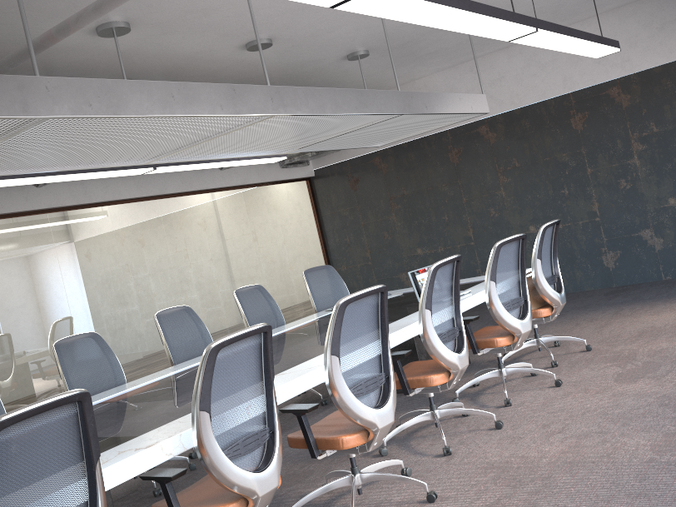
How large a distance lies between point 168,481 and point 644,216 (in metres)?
7.49

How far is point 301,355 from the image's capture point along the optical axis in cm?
482

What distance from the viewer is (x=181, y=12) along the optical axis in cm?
552

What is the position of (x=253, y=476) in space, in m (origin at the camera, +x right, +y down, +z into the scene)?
(-0.36, 0.94, 3.15)

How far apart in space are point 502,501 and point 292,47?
16.5 feet

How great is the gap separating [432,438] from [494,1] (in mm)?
4463

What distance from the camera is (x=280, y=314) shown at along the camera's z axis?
720 cm

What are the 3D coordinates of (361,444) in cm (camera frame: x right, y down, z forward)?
(12, 97, 380)

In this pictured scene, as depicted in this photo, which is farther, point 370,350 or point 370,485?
point 370,485

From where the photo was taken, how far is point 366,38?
7.55 metres

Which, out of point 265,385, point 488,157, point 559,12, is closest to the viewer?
point 265,385

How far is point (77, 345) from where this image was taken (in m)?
5.54

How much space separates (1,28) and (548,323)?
5.89 meters

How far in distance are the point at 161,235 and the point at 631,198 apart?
589 centimetres

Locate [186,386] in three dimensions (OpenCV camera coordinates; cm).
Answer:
(-94, 83, 464)

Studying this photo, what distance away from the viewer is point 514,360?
21.6 ft

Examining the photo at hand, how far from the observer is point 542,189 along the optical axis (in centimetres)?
971

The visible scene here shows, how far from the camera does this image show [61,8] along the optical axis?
4.94 meters

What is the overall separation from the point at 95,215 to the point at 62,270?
2.65ft

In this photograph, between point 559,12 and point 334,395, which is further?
point 559,12

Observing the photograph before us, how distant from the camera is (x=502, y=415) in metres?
5.05

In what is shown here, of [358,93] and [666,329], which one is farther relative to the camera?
[666,329]

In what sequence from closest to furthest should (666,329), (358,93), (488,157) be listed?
1. (358,93)
2. (666,329)
3. (488,157)
